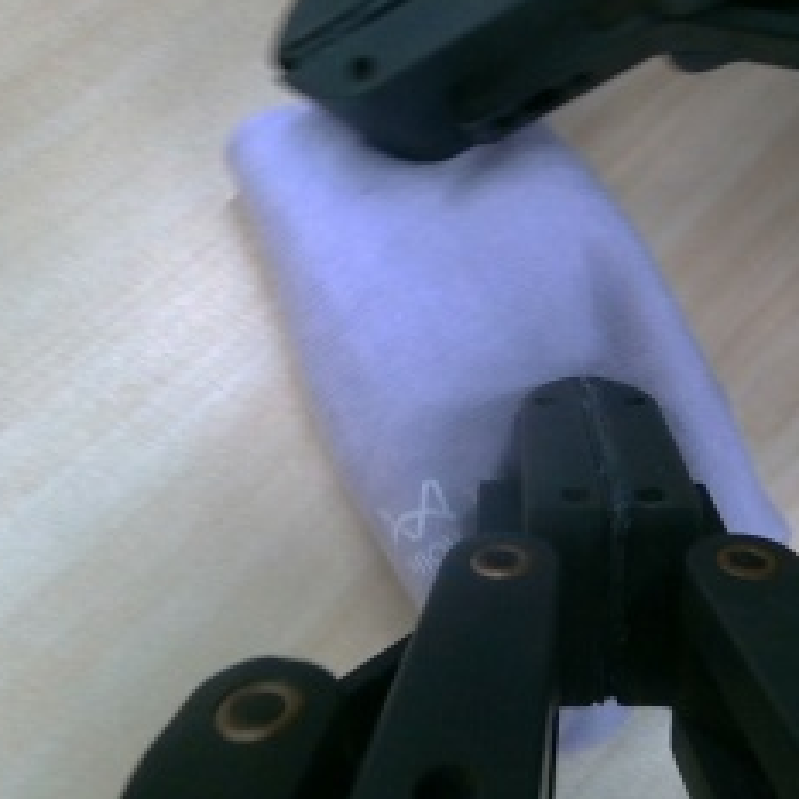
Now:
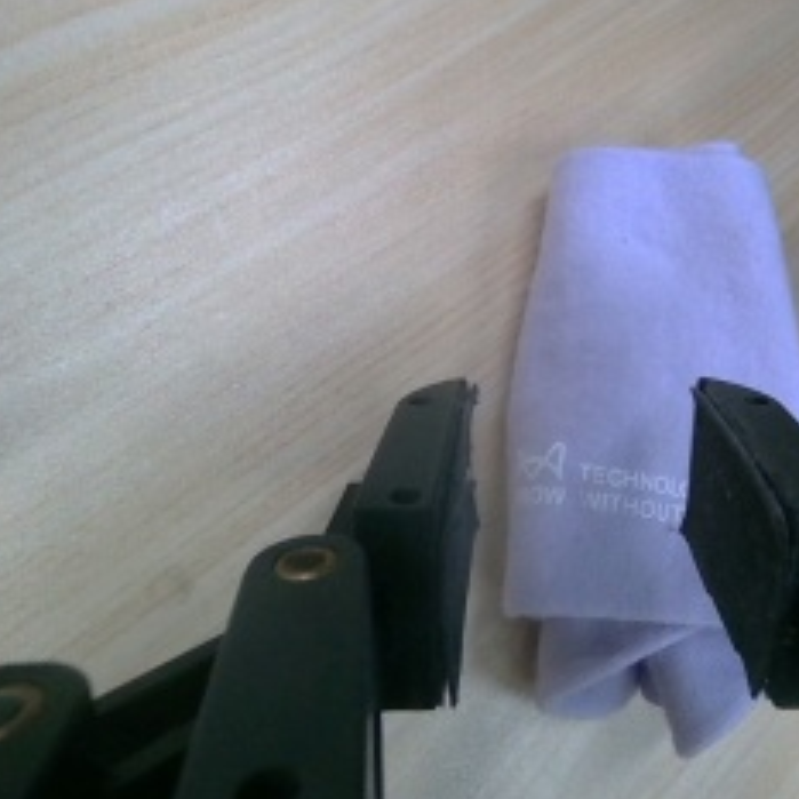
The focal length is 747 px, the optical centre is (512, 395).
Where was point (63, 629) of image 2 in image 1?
out of view
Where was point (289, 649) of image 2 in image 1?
on the gripper
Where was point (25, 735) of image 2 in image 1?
on the gripper
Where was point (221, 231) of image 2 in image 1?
out of view
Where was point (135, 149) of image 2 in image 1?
out of view
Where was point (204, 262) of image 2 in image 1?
out of view
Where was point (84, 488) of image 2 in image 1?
out of view
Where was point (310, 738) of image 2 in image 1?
on the gripper
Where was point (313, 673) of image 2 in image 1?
on the gripper
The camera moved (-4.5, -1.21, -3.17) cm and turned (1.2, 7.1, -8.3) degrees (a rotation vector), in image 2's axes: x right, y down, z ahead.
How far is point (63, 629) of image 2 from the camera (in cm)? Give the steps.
Same point in image 1: out of view, so can't triangulate
Depth by eye ≈ 10.6 cm
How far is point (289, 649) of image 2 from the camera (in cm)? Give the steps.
Same point in image 1: it moves with the camera, so can't triangulate
Depth by eye ≈ 5.8 cm
